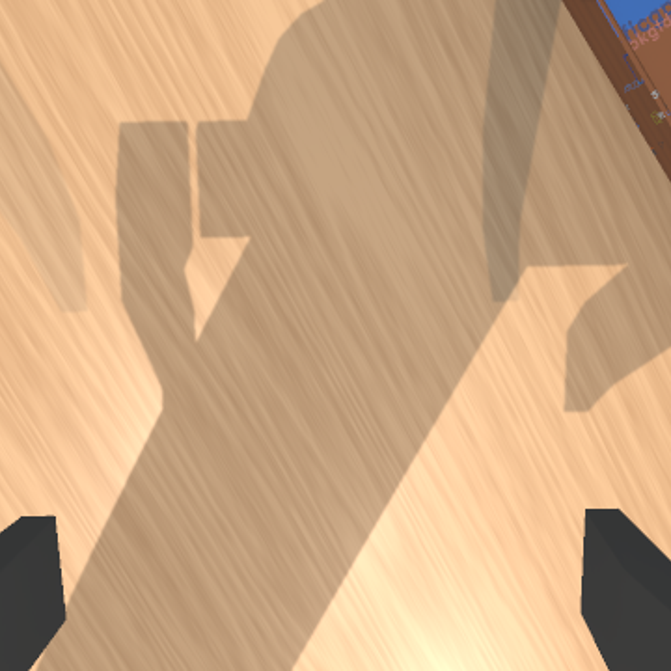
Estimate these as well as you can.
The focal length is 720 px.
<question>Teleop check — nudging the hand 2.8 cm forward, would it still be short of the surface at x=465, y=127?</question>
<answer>Yes.</answer>
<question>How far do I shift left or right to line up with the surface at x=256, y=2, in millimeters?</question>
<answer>left 17</answer>
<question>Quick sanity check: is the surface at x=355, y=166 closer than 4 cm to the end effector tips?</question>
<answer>No.</answer>
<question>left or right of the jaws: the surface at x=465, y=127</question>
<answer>right</answer>
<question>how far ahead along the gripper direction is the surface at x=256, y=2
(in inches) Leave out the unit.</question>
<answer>2.4</answer>
